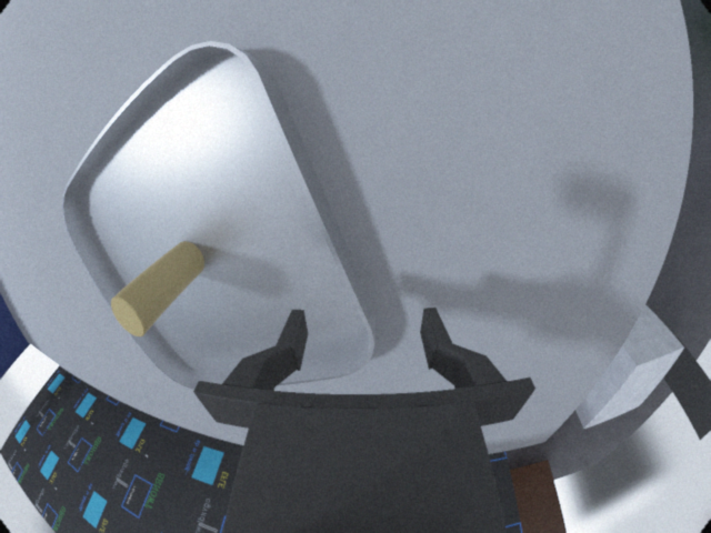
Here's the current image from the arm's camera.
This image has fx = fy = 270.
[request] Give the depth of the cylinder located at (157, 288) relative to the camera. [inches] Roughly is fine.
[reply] 5 in
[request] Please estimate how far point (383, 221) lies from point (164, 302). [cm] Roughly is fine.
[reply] 14 cm
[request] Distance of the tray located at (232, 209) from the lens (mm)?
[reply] 153 mm
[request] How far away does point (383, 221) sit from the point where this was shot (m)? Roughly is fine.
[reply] 0.15 m
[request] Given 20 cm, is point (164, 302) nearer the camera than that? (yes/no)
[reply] yes
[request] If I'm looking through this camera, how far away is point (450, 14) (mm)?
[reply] 93 mm
